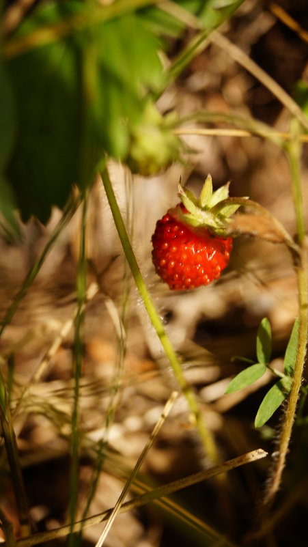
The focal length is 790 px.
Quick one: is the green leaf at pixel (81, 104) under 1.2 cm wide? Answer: No
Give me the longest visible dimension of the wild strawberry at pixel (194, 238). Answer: About 1.8 cm
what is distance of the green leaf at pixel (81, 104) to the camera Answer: About 12.0 cm
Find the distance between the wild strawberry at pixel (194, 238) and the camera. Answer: About 11.8 cm
